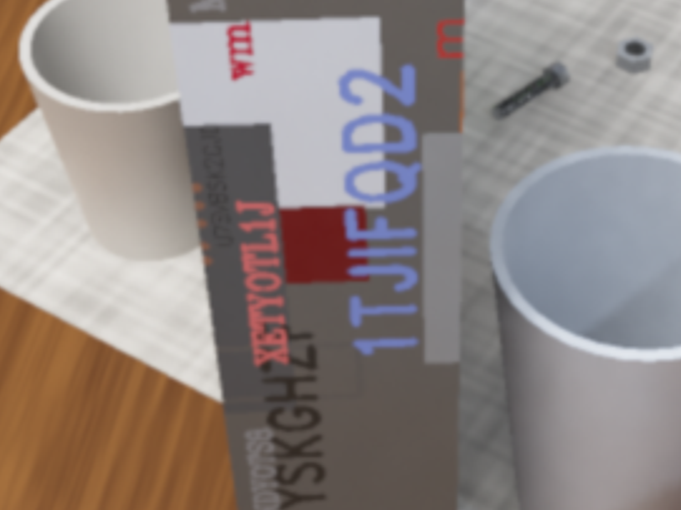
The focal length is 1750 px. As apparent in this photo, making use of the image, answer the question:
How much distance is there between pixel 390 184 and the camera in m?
0.361

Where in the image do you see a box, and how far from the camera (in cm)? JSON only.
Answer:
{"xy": [320, 69], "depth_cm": 33.7}

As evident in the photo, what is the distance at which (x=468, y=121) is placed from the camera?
24.93 inches

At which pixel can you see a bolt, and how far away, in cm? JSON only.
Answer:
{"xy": [533, 89], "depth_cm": 63.3}

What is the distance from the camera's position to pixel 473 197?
0.607 m

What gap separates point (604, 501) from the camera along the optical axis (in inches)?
18.26

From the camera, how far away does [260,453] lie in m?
0.427
